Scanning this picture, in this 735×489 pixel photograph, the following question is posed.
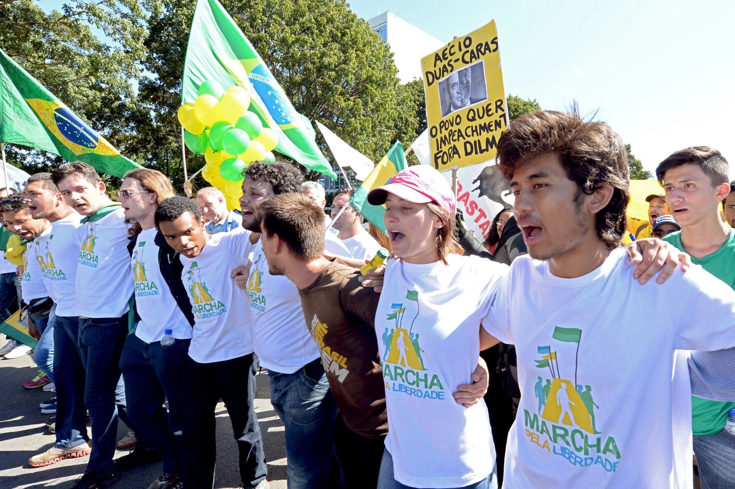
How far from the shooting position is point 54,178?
371 cm

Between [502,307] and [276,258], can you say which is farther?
[276,258]

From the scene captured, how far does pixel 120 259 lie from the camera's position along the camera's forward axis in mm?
3643

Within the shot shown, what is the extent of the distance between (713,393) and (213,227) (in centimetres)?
501

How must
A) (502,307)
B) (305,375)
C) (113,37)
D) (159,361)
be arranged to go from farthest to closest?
(113,37) > (159,361) > (305,375) > (502,307)

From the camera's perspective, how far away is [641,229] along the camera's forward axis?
225 inches

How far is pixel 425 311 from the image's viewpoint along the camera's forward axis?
5.53 ft

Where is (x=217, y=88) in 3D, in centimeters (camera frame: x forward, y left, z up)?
(541, 185, 192)

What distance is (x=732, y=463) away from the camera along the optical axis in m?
1.89

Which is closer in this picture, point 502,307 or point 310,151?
point 502,307

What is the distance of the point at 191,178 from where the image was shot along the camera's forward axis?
18.5ft

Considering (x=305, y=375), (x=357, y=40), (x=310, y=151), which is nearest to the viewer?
(x=305, y=375)

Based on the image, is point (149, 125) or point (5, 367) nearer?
point (5, 367)

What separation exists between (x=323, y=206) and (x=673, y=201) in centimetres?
272

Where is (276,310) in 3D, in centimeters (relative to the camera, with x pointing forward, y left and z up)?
(263, 55, -40)

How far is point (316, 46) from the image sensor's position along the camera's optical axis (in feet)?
54.3

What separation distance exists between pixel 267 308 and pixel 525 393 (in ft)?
5.41

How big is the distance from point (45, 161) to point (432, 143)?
60.4 ft

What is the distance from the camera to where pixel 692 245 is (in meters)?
2.29

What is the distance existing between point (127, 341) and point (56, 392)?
5.22 feet

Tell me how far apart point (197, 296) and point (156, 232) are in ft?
2.45

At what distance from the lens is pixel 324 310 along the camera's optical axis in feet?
6.84

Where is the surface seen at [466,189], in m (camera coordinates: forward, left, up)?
(4.09, -0.92, 0.51)
